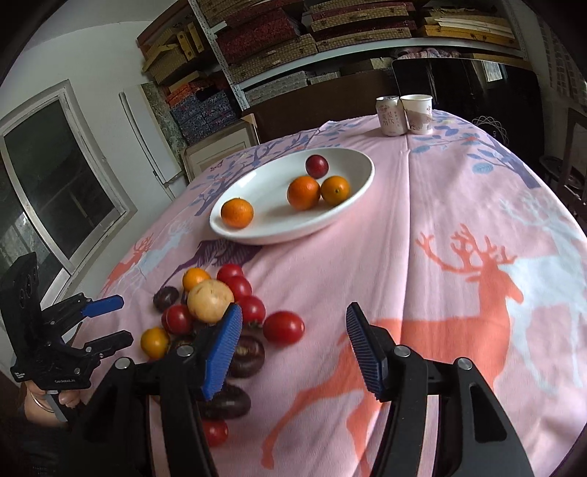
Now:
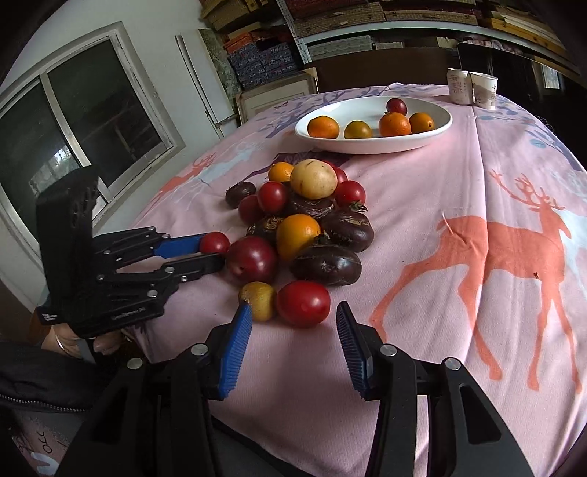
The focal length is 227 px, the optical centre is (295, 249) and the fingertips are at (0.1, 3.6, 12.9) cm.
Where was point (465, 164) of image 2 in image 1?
[386, 235]
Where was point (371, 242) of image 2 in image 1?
[263, 369]
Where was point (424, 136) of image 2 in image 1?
[336, 212]
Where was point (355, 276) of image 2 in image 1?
[246, 407]
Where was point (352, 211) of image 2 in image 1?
[245, 335]
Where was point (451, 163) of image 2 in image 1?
[371, 237]
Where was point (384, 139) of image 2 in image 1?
[294, 223]
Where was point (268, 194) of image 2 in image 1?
[174, 318]
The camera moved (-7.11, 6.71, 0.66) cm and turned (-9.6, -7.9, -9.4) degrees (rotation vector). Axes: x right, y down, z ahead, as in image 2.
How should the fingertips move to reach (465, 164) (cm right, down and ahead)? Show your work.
Match in image 1: (386, 235)
Lens distortion: too large to triangulate
Depth ≈ 19.7 cm
Right of the camera ≈ 20.1 cm
Down from the camera ≈ -10.1 cm
From the fingertips = (right, down, depth) - fingertips = (20.1, -10.1, 19.7) - (0.1, 3.6, 12.9) = (20.0, -13.7, 6.8) cm
Is that point where the fingertips would close? no
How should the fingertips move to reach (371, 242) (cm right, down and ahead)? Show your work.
Match in image 1: (263, 369)
Lens distortion: too large to triangulate
Depth ≈ 16.3 cm
Right of the camera ≈ 5.7 cm
Down from the camera ≈ -0.5 cm
From the fingertips = (right, down, depth) - fingertips = (5.7, -0.5, 16.3) - (0.1, 3.6, 12.9) = (5.6, -4.1, 3.4) cm
Is that point where the fingertips would close? no
